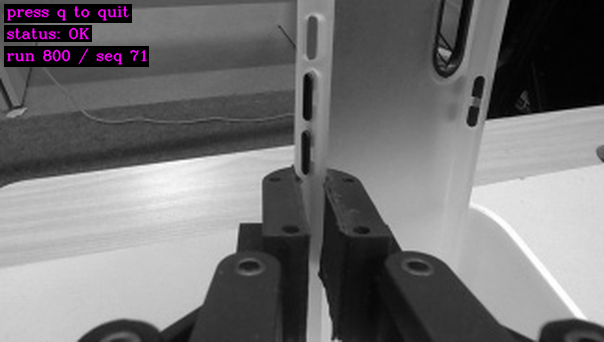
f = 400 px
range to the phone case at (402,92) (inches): 4.9
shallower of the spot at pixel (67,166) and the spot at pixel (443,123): spot at pixel (443,123)
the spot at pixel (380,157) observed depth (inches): 5.2
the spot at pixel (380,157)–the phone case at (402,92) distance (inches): 0.9
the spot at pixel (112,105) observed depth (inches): 57.2
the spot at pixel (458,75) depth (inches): 4.9
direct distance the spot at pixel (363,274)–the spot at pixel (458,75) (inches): 3.1
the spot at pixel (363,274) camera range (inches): 2.9
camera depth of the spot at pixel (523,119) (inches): 17.6
